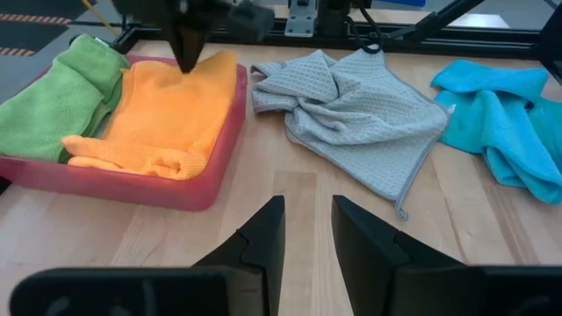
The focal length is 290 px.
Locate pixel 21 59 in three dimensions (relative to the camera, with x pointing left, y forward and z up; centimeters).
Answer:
(190.7, 205.1, 73.7)

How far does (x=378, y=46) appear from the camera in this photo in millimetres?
464

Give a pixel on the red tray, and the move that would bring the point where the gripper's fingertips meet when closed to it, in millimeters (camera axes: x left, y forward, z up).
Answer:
(204, 190), offset (87, 166, -10)

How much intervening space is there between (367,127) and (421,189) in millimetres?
93

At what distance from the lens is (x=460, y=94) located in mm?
401

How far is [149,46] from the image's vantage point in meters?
0.51

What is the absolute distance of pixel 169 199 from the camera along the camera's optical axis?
283mm

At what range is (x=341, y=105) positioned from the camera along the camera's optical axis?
0.37 m

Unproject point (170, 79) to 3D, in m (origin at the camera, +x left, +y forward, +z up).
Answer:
(0.136, 0.342, 0.098)

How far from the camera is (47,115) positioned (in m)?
0.30

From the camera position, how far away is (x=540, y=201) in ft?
1.00

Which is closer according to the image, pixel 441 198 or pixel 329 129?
pixel 441 198

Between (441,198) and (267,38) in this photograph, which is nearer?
(441,198)

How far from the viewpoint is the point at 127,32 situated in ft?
1.69

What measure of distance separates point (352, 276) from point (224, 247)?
0.04 meters

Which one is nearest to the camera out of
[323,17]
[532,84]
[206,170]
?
[206,170]

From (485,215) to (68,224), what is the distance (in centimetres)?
43.4

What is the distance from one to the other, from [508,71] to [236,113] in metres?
0.37
